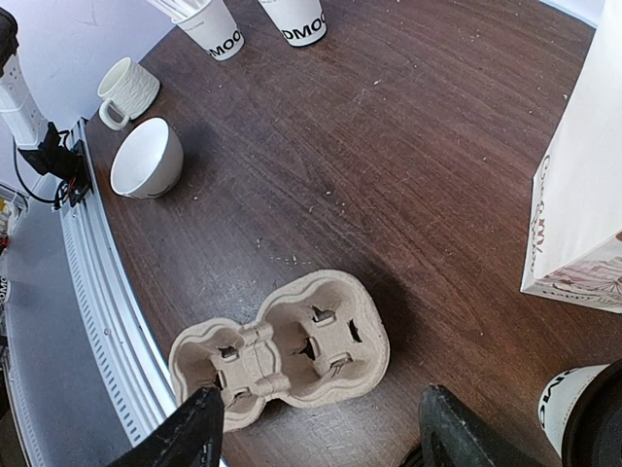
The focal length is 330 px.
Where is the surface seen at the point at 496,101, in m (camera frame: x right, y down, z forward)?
(0.194, -0.139, 0.300)

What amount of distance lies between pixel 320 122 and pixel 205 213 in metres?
0.177

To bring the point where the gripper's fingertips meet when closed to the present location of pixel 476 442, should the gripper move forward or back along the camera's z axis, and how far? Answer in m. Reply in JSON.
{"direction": "back", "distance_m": 0.034}

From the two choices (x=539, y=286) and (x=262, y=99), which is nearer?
(x=539, y=286)

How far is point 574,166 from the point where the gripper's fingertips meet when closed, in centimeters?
17.9

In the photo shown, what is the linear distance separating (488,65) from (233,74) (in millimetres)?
367

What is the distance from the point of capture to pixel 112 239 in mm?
452

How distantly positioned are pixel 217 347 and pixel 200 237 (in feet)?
0.458

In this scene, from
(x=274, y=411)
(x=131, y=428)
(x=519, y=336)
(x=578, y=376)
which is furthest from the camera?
(x=131, y=428)

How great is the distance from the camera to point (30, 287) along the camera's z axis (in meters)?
0.537

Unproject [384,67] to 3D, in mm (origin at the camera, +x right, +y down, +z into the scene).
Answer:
(84, -200, 366)

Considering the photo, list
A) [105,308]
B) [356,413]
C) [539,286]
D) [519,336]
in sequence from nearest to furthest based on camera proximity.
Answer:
[539,286] < [519,336] < [356,413] < [105,308]

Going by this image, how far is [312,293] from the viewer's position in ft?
0.874

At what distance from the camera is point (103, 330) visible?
1.305 ft

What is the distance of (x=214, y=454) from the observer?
0.085m

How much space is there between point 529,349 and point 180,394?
0.318 meters

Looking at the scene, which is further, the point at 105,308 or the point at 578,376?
the point at 105,308

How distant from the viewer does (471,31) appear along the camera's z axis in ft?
1.111

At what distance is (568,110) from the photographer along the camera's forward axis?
16.1 cm

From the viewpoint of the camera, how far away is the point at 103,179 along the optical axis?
1.712ft

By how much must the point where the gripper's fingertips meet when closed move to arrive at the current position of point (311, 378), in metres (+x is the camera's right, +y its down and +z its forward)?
(-0.005, 0.076, 0.180)

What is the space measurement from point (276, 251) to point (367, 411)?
180 millimetres

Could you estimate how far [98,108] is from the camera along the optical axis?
656mm

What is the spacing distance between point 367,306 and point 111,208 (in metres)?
0.459

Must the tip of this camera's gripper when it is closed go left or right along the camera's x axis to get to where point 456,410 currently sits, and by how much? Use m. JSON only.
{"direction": "right", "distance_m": 0.036}

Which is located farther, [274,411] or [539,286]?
[274,411]

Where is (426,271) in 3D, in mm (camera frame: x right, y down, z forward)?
(97, 36, 277)
